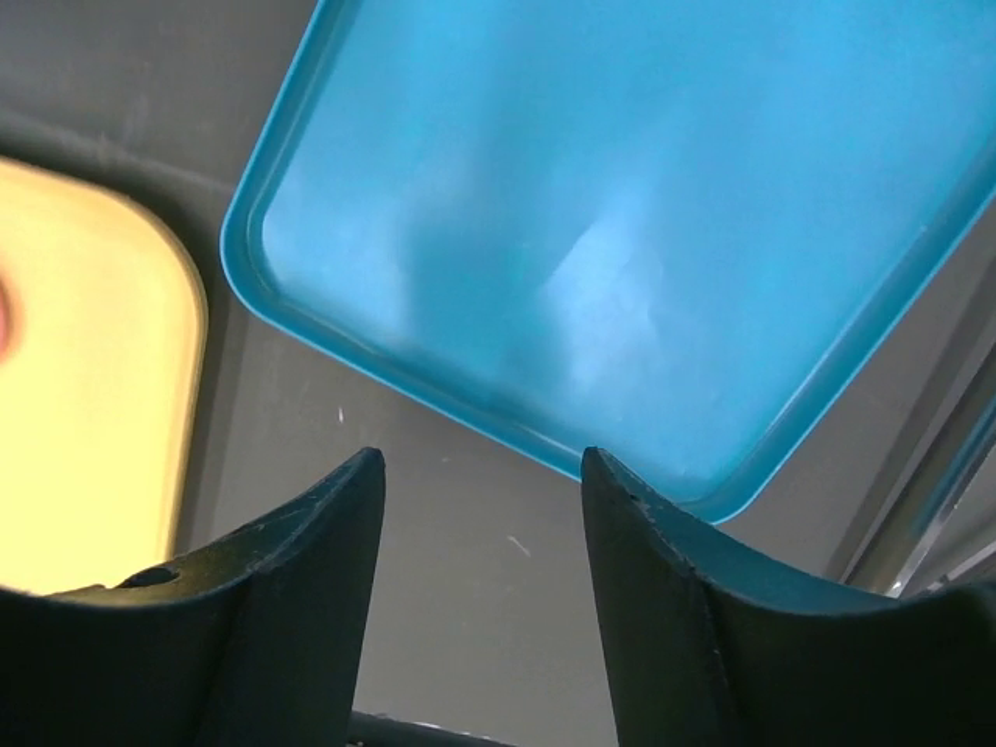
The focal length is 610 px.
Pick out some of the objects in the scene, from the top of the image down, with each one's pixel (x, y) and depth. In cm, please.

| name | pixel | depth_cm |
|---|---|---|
| blue plastic tray | [663, 235] | 18.3 |
| yellow cutting board | [100, 358] | 18.9 |

